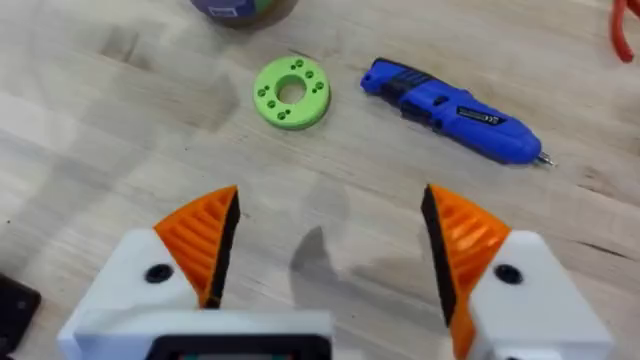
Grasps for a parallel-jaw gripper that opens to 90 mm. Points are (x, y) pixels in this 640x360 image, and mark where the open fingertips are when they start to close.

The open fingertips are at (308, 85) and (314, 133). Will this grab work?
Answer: No

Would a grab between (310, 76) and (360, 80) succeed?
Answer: No

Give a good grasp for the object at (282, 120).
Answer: [[290, 97], [340, 102]]

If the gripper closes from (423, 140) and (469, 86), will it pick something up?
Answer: Yes

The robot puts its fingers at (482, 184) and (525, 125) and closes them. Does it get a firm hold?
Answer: No

